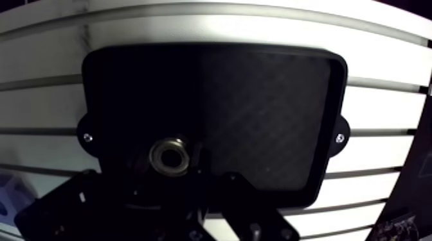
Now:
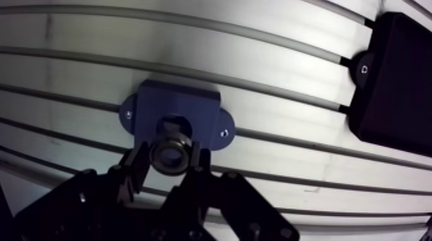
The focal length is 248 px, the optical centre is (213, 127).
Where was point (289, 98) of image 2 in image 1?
[53, 173]
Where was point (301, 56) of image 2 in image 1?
[38, 138]
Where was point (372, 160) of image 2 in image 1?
hidden
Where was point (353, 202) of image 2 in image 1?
out of view
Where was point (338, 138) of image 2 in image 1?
hidden
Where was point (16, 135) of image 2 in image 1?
out of view
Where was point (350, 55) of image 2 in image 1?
[75, 123]
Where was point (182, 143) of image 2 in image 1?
moved
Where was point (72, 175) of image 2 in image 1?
out of view
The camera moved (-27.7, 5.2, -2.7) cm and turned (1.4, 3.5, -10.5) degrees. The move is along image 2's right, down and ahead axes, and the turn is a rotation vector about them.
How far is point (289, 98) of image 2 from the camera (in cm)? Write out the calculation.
Match in image 1: (53, 173)
Lens distortion: too large to triangulate
Depth ≈ 24.4 cm
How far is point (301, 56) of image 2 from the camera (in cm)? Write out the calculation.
Match in image 1: (38, 138)
Lens distortion: too large to triangulate
Depth ≈ 22.2 cm
